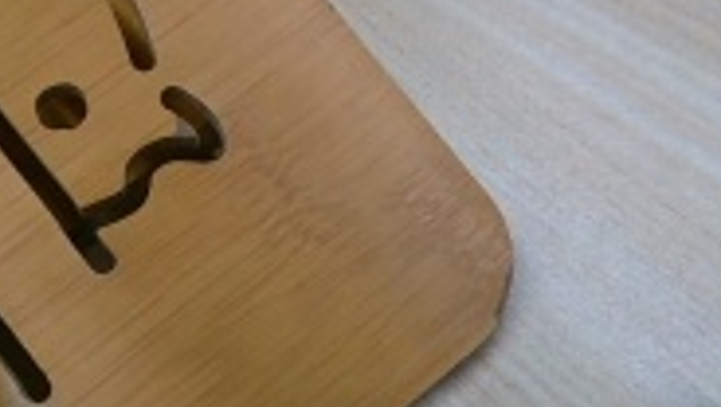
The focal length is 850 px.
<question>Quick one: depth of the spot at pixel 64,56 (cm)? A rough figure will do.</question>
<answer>Looks like 10 cm.</answer>
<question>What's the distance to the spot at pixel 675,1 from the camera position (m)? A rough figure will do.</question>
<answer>Somewhere near 0.14 m.</answer>
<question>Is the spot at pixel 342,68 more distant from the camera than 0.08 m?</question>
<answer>Yes.</answer>
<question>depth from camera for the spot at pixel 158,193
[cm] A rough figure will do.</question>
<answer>9 cm from the camera.</answer>
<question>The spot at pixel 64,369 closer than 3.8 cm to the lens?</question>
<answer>No.</answer>
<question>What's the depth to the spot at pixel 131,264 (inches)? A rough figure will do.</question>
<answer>I'd estimate 4 in.</answer>
